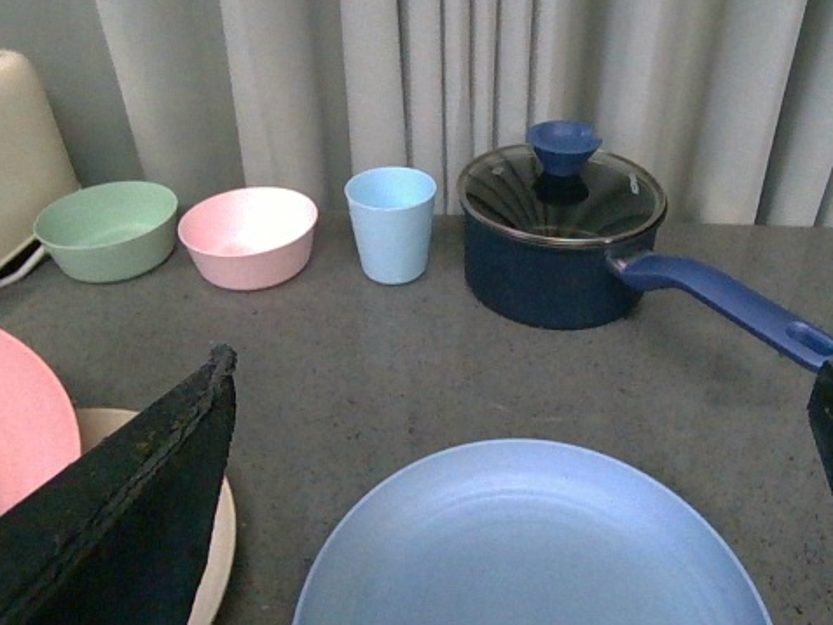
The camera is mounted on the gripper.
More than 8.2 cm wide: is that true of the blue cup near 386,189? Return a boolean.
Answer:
false
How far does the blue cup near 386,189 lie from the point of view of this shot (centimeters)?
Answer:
approx. 64.6 cm
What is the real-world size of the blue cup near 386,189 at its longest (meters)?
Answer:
approx. 0.109 m
